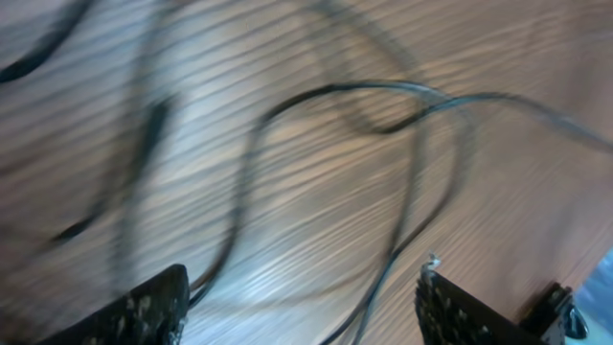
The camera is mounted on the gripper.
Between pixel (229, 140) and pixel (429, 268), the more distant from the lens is pixel (429, 268).
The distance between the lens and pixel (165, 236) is 17.8cm.
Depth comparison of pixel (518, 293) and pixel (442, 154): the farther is pixel (518, 293).
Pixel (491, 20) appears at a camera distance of 29.2cm.
